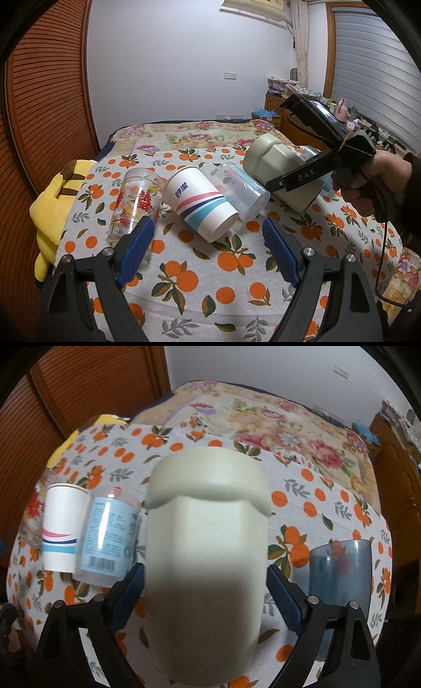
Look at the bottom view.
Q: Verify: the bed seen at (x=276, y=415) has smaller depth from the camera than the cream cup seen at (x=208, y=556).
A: no
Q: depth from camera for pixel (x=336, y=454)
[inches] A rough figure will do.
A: around 23 inches
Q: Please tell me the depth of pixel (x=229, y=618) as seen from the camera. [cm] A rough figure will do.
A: around 7 centimeters
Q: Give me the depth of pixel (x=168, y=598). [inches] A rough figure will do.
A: around 3 inches
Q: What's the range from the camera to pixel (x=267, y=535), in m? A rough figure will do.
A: around 0.09 meters
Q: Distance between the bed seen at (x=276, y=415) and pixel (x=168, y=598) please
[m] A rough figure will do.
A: around 0.97 meters
